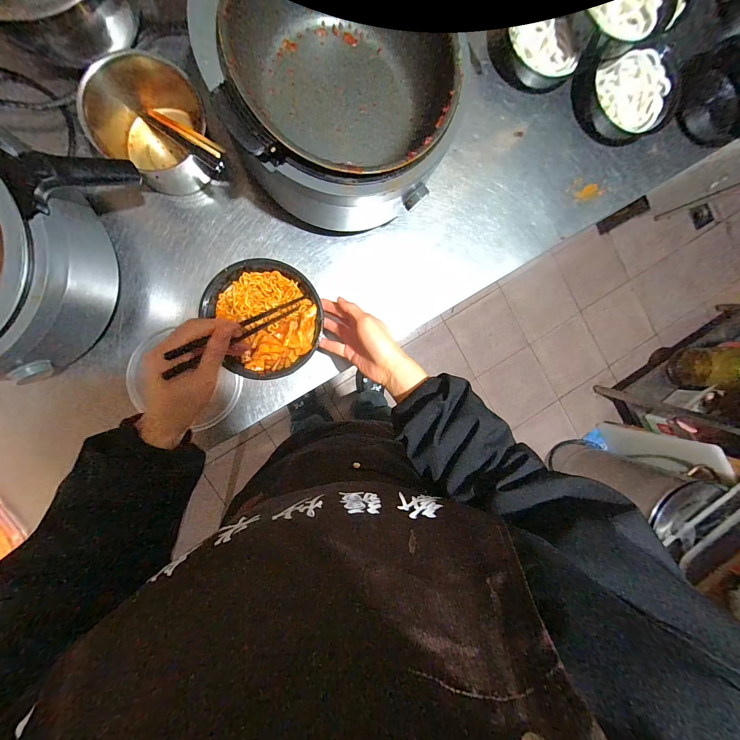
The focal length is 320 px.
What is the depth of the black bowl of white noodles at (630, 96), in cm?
58.1
